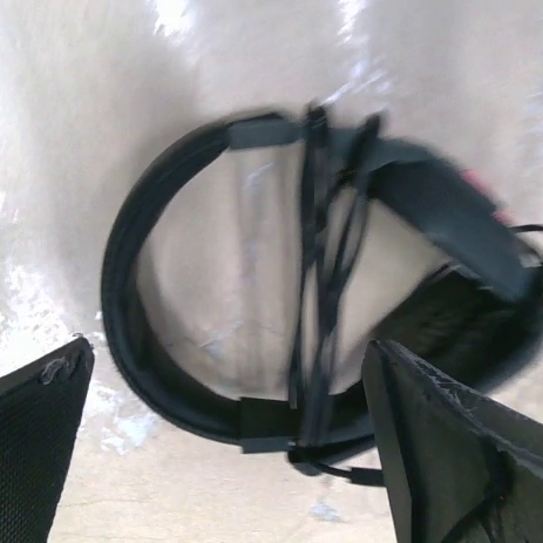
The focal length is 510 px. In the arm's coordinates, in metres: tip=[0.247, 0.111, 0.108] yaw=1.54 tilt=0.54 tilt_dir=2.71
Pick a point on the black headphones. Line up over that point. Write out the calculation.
Black headphones: at (467, 320)
Going straight down, the gripper lands at: (200, 251)
Error right in the picture: about 0.114 m
Error up in the picture: about -0.026 m
Picture right, in the arm's axes = (cos(yaw), sin(yaw)) = (cos(1.54), sin(1.54)) = (0.031, 1.000)
Picture up, in the arm's axes = (-sin(yaw), cos(yaw)) = (-1.000, 0.031)
Move = error right * picture right + error up * picture up = 0.114 * (0.031, 1.000) + (-0.026) * (-1.000, 0.031) = (0.030, 0.113) m
Target = tip + move = (0.247, 0.111) + (0.030, 0.113) = (0.277, 0.224) m
Distance to move = sqrt(0.030^2 + 0.113^2) = 0.117 m
Lined up to begin with (within 0.02 m)? 0.117 >= 0.02, so no
